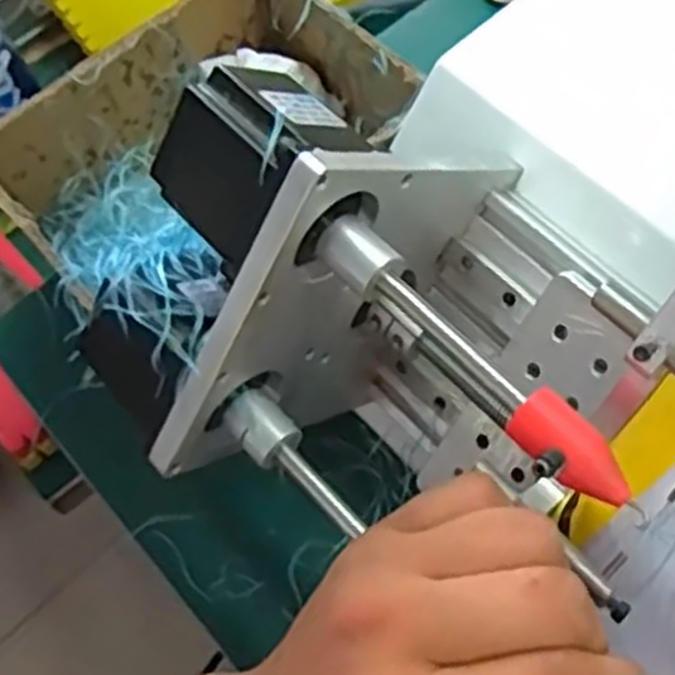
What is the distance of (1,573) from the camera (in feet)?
4.120

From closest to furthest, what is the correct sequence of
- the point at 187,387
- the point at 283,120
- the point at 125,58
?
1. the point at 283,120
2. the point at 187,387
3. the point at 125,58

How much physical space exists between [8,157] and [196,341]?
224mm

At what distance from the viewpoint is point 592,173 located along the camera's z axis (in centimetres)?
35.9

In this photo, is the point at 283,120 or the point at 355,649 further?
the point at 283,120

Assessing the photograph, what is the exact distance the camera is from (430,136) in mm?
402

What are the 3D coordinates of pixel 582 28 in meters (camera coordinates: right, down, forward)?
(0.112, -0.142, 0.387)

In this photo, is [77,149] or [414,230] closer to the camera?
[414,230]

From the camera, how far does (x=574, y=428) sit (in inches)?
10.07

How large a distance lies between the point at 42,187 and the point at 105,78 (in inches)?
2.85

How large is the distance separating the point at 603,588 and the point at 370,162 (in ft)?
0.524

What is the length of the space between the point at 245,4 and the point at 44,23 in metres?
0.269

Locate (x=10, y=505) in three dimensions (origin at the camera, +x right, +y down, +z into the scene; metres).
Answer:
(-0.432, 0.222, 1.247)

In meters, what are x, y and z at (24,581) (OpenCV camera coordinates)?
(-0.416, 0.326, 1.261)

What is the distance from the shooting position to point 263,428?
332 mm

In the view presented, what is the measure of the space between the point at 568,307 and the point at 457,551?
0.123 metres

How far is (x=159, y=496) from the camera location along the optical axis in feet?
1.524

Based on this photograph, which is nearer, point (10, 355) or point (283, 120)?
point (283, 120)

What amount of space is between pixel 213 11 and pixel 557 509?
13.91 inches

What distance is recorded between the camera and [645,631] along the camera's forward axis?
1.021 ft

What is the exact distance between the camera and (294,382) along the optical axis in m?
0.369

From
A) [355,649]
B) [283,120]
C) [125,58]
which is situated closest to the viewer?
[355,649]

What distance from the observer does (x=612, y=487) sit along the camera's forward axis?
0.254 metres
